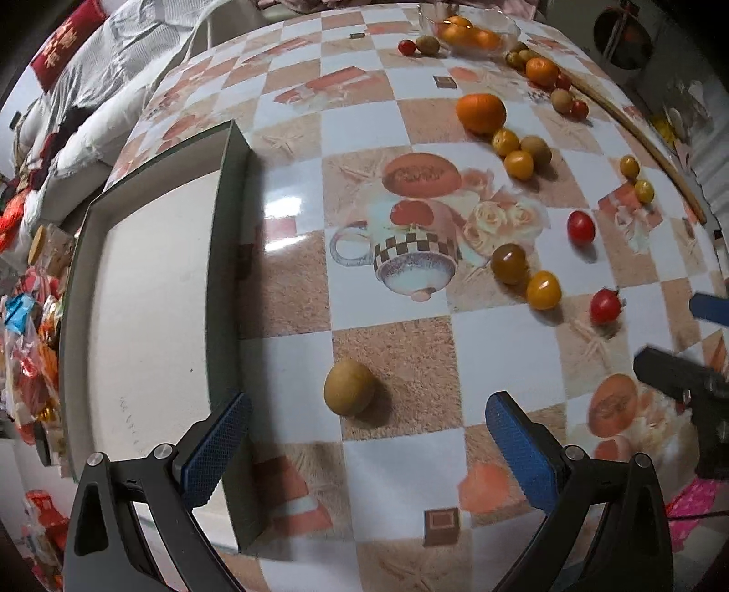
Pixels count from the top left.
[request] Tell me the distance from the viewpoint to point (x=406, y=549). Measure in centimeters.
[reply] 11.8 cm
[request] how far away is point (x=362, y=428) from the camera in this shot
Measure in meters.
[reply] 0.141 m
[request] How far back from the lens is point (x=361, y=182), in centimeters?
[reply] 17.5 cm
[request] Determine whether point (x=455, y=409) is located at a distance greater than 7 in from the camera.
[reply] no
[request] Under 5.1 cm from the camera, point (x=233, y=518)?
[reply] no
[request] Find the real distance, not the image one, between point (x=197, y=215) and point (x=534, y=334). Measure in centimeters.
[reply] 25.2 cm
